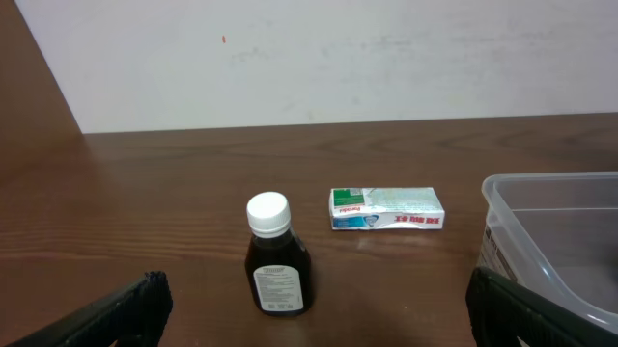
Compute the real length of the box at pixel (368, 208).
4.7 inches.
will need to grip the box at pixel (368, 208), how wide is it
1.8 inches.
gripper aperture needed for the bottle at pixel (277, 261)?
1.9 inches.
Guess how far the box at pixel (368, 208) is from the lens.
13.2 inches.
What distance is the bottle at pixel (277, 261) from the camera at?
9.2 inches.
